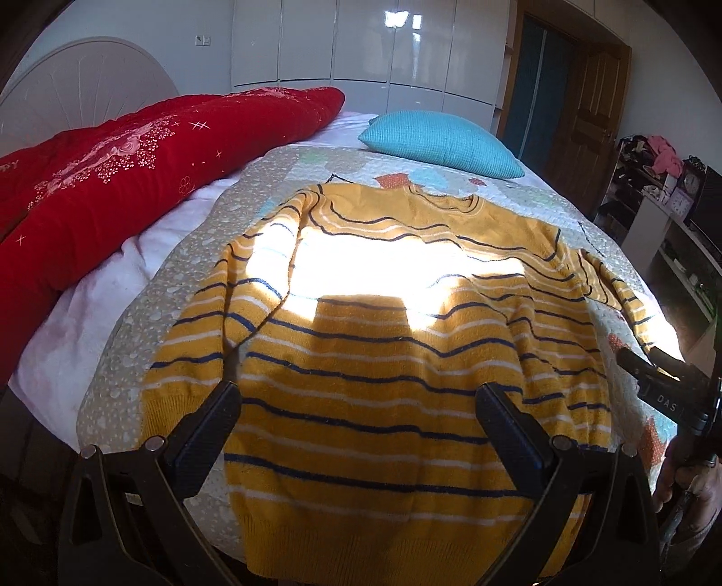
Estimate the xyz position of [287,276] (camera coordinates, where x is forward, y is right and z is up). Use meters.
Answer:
(0.266, -0.070, 0.025)

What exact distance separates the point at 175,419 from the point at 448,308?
0.245m

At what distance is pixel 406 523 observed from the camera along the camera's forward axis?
0.129 m

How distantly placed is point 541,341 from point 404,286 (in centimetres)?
15.7

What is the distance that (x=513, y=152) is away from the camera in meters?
2.501

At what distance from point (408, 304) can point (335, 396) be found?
0.391ft

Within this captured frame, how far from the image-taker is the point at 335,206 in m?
0.395

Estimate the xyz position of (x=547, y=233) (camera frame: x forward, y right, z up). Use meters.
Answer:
(0.382, 0.321, 0.116)

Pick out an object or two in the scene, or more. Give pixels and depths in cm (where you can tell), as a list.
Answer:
- quilted bedspread (135, 352): 19.4 cm
- wooden door (591, 104)
- turquoise pillow (442, 140): 56.3 cm
- yellow sweater (406, 343): 22.7 cm
- red duvet (113, 180)
- white headboard (81, 99)

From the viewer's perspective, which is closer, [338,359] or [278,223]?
[338,359]

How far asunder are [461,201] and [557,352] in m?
0.331

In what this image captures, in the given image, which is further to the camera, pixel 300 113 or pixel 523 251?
pixel 300 113

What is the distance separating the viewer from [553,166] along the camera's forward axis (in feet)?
7.544

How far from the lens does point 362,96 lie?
1.657 metres

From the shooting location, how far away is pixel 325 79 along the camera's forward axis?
1577mm

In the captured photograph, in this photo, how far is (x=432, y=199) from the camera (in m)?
0.455

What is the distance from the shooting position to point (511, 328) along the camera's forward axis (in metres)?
0.231

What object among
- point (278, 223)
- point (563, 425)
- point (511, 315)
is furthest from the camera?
point (278, 223)
